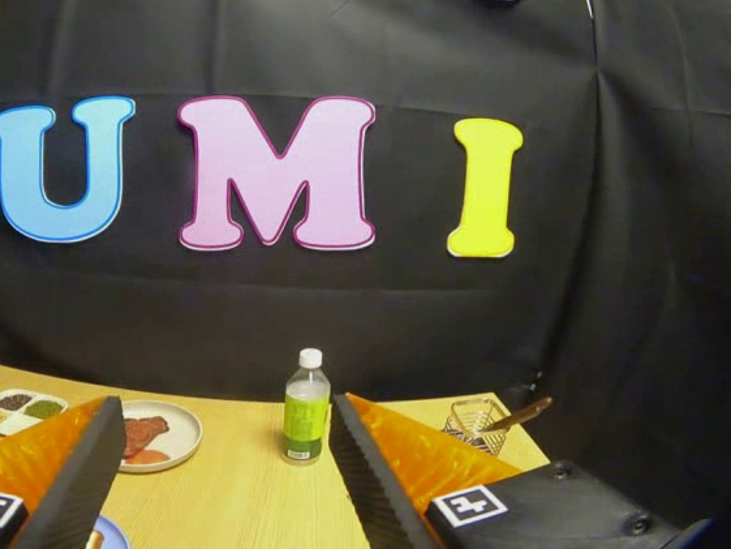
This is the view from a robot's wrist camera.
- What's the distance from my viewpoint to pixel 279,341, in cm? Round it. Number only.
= 80
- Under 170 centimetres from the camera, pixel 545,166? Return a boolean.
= True
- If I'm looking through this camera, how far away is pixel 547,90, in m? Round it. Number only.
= 0.79
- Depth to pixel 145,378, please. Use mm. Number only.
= 773
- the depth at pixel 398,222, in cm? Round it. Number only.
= 79
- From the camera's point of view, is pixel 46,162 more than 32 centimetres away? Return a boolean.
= True
